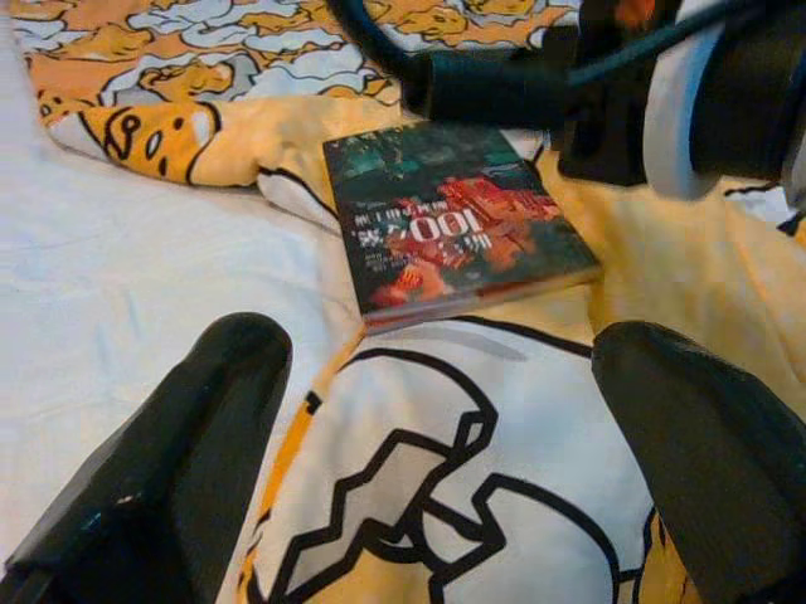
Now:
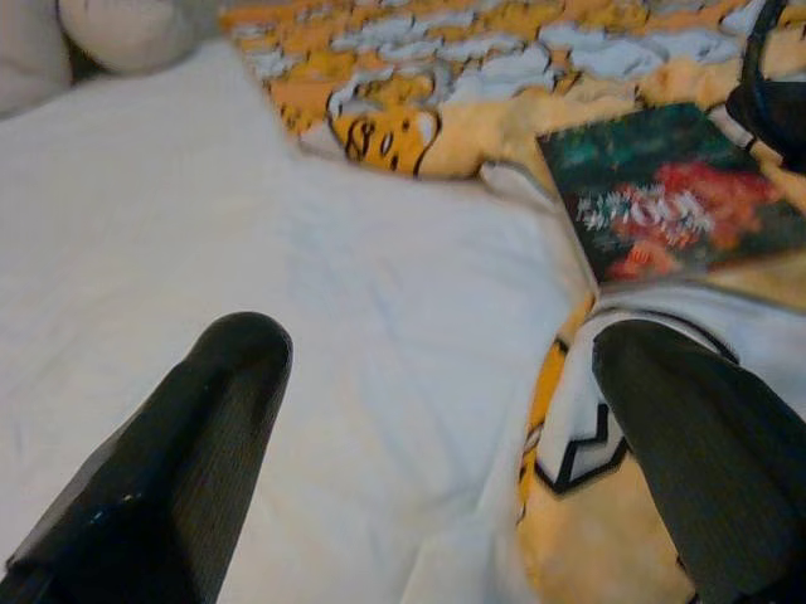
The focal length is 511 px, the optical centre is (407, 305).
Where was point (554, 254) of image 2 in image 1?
[328, 280]
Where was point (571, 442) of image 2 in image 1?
[294, 537]
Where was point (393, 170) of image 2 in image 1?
[162, 175]
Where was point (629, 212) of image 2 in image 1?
[407, 227]
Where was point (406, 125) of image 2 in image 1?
[179, 122]
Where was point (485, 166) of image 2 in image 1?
[262, 174]
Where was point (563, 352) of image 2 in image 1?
[312, 411]
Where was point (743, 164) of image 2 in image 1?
[527, 178]
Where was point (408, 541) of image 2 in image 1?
out of view
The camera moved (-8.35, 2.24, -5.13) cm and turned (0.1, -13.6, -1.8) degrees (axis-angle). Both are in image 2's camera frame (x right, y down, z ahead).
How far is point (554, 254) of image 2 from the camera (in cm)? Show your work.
Same point in image 1: (328, 280)
Lens distortion: small
Corrected for the turn = (328, 280) rotated by (-0.1, 13.6, 1.8) degrees = (451, 281)
Parallax in x = 451 − 554 = -103 px
Pixels from centre = 451 − 407 = 44 px
Depth = (focal length × move right − pixels from centre × move ahead) ÷ parallax = (511 × (-8.35) − 44 × (-5.13)) ÷ (-103) = (-4266.85 − (-225.72)) ÷ (-103) = -4041.13 ÷ (-103) = 39.2 cm
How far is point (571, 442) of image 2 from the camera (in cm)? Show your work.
Same point in image 1: (294, 537)
Lens distortion: small
Corrected for the turn = (294, 537) rotated by (-0.1, 13.6, 1.8) degrees = (410, 531)
Parallax in x = 410 − 571 = -161 px
Pixels from centre = 410 − 407 = 3 px
Depth = (focal length × move right − pixels from centre × move ahead) ÷ parallax = (511 × (-8.35) − 3 × (-5.13)) ÷ (-161) = (-4266.85 − (-15.39)) ÷ (-161) = -4251.46 ÷ (-161) = 26.4 cm
